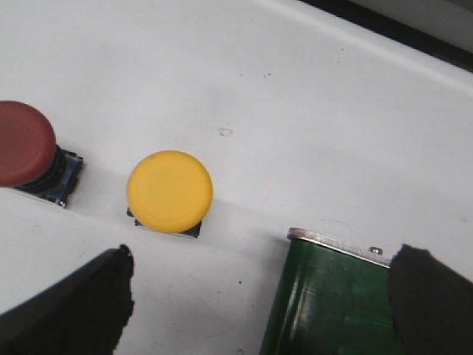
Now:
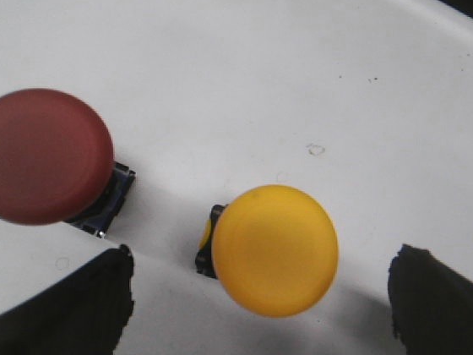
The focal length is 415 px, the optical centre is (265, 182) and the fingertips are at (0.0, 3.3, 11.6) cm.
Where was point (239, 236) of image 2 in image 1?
[142, 184]
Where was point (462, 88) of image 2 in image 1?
[338, 76]
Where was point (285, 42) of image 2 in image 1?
[194, 51]
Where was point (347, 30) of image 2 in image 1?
[244, 38]
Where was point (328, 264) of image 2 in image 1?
[204, 196]
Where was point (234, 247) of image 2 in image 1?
[139, 190]
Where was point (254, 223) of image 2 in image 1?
[152, 175]
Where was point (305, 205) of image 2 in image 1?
[187, 161]
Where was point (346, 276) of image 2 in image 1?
[254, 223]
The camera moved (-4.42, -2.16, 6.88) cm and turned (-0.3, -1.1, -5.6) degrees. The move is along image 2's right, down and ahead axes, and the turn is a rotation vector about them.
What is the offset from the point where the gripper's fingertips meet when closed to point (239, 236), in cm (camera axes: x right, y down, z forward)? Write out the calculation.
Match in image 1: (142, 184)
Lens distortion: small
Corrected for the turn = (142, 184) rotated by (0.3, 1.1, 5.6) degrees = (151, 170)
Parallax in x = 151 - 239 = -88 px
Pixels from centre = 151 - 265 = -114 px
Depth = (focal length * move right - pixels from centre * move ahead) / parallax = (415 * (-4.42) - (-114) * 6.88) / (-88) = (-1834.3 - (-784.32)) / (-88) = -1049.98 / (-88) = 11.9 cm
Right of the camera = (x - centre x) * depth / focal length = (239 - 265) * 11.9 / 415 = -0.7 cm
Down from the camera = (y - centre y) * depth / focal length = (236 - 182) * 11.9 / 415 = 1.5 cm
Offset = (right, down, depth) - fingertips = (-0.7, 1.5, 11.9) - (0.0, 3.3, 11.6) = (-0.7, -1.8, 0.3) cm
Is that point where the fingertips would close? maybe
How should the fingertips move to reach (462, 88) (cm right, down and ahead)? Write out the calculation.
Match in image 1: (338, 76)
Lens distortion: small
Corrected for the turn = (338, 76) rotated by (0.3, 1.1, 5.6) degrees = (357, 81)
Parallax in x = 357 - 462 = -105 px
Pixels from centre = 357 - 265 = 92 px
Depth = (focal length * move right - pixels from centre * move ahead) / parallax = (415 * (-4.42) - 92 * 6.88) / (-105) = (-1834.3 - 632.96) / (-105) = -2467.26 / (-105) = 23.5 cm
Right of the camera = (x - centre x) * depth / focal length = (462 - 265) * 23.5 / 415 = 11.2 cm
Down from the camera = (y - centre y) * depth / focal length = (88 - 182) * 23.5 / 415 = -5.3 cm
Offset = (right, down, depth) - fingertips = (11.2, -5.3, 23.5) - (0.0, 3.3, 11.6) = (11.2, -8.6, 11.9) cm
Is that point where the fingertips would close? no
